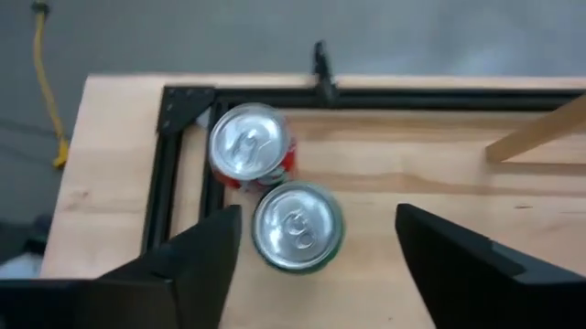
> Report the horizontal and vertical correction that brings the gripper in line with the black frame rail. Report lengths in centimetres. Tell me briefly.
13.2 cm left and 1.2 cm up.
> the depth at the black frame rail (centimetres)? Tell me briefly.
Around 33.4 cm.
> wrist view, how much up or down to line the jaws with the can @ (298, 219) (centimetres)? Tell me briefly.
Estimate: 4.6 cm down.
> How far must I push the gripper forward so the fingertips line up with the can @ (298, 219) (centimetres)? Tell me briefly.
Something like 7.8 cm.
